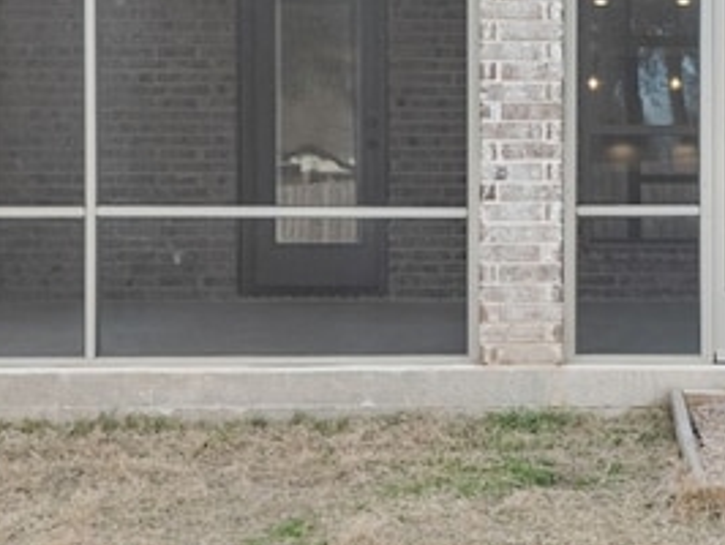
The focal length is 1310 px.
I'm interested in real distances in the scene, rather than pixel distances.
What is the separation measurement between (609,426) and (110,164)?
8.45ft

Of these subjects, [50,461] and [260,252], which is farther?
[260,252]

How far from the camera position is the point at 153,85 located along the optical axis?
21.0 feet

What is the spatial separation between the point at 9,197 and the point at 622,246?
2838mm

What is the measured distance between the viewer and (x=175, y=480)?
5.02m

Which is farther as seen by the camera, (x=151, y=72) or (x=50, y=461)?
(x=151, y=72)

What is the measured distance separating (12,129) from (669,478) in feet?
11.5

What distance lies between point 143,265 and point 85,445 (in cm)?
106

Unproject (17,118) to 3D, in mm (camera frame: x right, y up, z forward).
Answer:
(-1609, 736, 6372)

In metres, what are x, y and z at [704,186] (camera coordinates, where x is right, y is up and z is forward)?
(1.53, 0.38, 5.73)

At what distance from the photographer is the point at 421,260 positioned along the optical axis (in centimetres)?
617

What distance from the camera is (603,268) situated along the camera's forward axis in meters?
5.84

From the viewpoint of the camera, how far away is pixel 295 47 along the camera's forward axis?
277 inches

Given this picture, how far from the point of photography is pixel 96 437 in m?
5.73

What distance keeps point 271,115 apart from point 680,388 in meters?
2.59

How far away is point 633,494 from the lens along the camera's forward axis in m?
4.58

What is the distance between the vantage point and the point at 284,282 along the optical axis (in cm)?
662

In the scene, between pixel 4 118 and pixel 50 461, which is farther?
pixel 4 118

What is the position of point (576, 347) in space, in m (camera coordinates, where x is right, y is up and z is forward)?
(0.97, -0.34, 5.89)

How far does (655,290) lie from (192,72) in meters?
2.54

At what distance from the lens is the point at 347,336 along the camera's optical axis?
624cm
